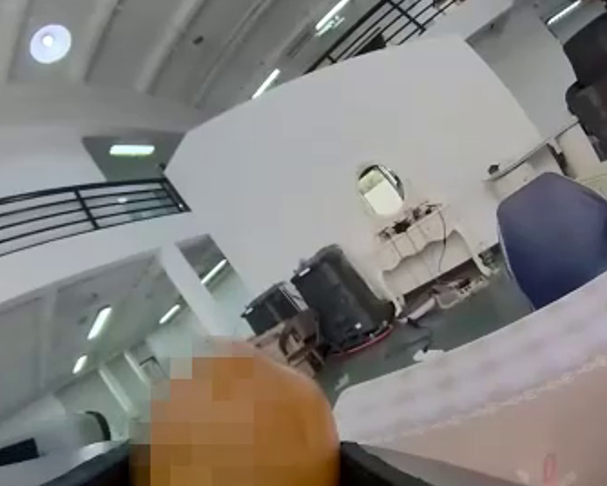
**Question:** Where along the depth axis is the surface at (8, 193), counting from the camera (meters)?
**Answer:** about 1.82 m

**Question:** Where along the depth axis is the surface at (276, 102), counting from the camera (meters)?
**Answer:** about 3.07 m

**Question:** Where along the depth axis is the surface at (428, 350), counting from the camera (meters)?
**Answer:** about 1.78 m

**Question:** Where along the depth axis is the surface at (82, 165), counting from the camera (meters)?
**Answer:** about 2.77 m

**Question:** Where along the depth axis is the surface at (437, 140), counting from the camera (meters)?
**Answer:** about 2.62 m

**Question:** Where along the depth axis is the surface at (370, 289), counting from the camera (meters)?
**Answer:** about 2.72 m

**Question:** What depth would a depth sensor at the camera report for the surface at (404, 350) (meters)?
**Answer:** about 1.96 m

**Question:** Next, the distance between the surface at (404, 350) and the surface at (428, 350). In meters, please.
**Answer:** about 0.22 m

